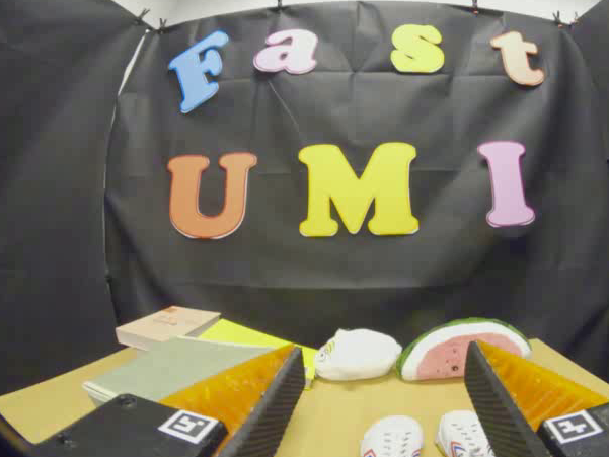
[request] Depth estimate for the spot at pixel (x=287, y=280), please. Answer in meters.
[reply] About 0.941 m from the camera.
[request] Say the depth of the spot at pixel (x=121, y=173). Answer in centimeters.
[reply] Roughly 99.8 cm from the viewpoint.
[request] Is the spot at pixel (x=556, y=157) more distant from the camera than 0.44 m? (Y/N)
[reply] Y
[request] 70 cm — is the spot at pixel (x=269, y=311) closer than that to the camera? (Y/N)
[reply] N
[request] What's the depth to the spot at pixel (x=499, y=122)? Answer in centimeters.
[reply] About 82.5 cm.
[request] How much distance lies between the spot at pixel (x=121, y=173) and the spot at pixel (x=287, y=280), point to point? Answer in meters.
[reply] Around 0.713 m.
